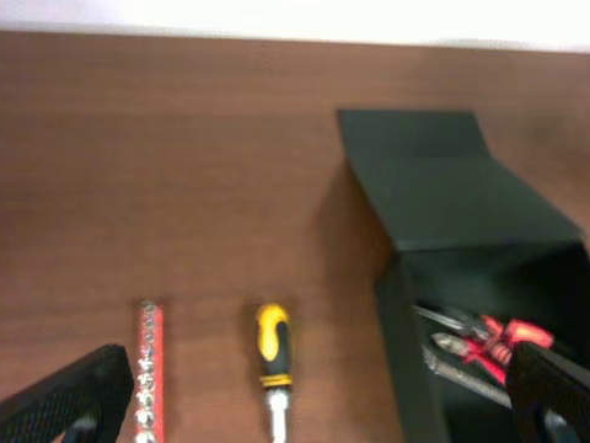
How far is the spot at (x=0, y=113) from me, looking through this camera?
0.47 meters
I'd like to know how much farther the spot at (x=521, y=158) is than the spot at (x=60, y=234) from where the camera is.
0.12 meters
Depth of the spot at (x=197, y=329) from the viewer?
0.37 meters
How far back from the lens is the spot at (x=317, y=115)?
0.53 meters
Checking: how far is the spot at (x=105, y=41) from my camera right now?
0.55 meters
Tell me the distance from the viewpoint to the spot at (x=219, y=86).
0.53 meters
